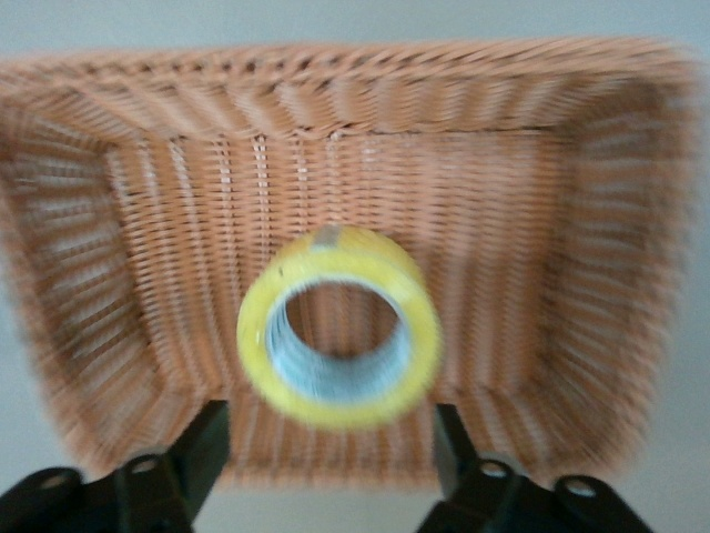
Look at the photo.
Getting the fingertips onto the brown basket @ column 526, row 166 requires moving eleven centimetres to the right, twelve centimetres up and ten centimetres forward.
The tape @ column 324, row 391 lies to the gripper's left.
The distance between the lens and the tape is twenty-six centimetres.
